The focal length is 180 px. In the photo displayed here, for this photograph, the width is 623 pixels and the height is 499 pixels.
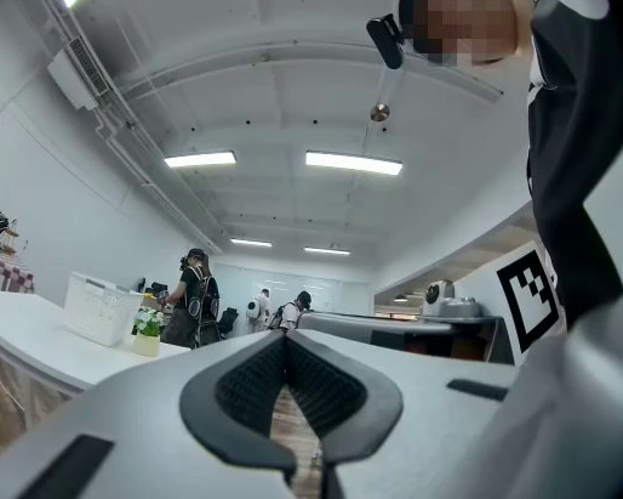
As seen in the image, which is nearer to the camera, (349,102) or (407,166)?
(349,102)

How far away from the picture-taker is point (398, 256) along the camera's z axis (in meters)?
4.43

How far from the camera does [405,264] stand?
4079mm

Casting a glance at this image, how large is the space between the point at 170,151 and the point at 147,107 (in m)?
1.01

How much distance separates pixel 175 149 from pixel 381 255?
5.74 meters

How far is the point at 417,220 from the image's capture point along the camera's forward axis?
12.343ft

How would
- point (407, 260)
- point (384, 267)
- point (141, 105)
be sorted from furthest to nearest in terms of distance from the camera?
1. point (384, 267)
2. point (407, 260)
3. point (141, 105)

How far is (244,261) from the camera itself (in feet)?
17.09

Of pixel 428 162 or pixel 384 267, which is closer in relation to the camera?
pixel 428 162

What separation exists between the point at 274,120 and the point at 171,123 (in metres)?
1.79

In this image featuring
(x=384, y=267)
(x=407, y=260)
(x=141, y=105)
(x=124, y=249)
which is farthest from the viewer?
(x=384, y=267)

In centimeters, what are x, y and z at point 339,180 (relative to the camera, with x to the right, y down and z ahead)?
(56.3, -131.7, 338.4)

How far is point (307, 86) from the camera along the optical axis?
1815 mm

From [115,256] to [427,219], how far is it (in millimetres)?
5966

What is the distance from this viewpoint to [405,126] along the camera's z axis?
221.2cm

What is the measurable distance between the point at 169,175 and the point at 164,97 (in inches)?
69.78

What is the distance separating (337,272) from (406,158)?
352.3cm

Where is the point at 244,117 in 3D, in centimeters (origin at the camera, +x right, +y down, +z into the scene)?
(-93.6, -195.4, 220.4)

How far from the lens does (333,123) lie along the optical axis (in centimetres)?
228.8

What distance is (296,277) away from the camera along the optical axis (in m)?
5.20

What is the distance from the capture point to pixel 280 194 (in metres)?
3.93

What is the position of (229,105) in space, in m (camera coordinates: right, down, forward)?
(-1.092, -2.048, 1.996)

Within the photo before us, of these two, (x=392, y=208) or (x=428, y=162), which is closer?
(x=428, y=162)
